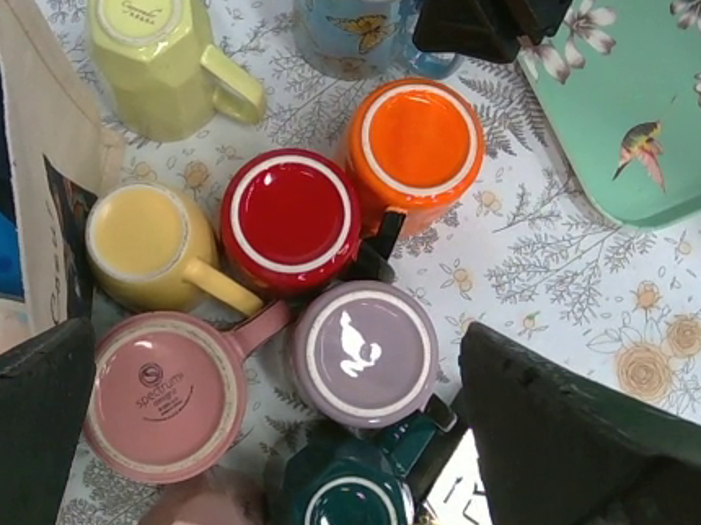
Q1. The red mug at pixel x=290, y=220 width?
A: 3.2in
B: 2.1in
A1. A

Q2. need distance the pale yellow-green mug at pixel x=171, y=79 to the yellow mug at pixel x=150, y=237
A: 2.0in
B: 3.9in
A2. B

